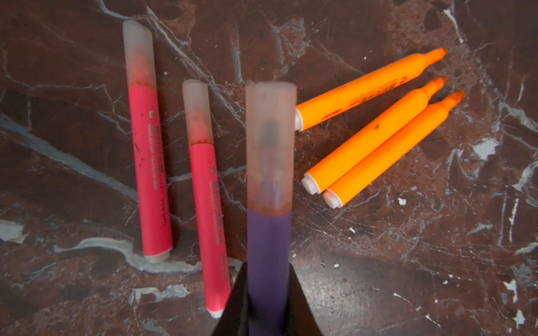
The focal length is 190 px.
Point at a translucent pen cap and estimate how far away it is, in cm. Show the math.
Location: (137, 39)
Opposite edges: (136, 22), (141, 84)
Size in the image = sqrt((141 - 136)**2 + (84 - 22)**2) = 62 px
True size ~ 3.6 cm
Depth = focal length * true size / size in the image = 190 * 3.6 / 62 = 11.0 cm
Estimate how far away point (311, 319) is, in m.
0.065
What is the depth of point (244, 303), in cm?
7.4
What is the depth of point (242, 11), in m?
0.130
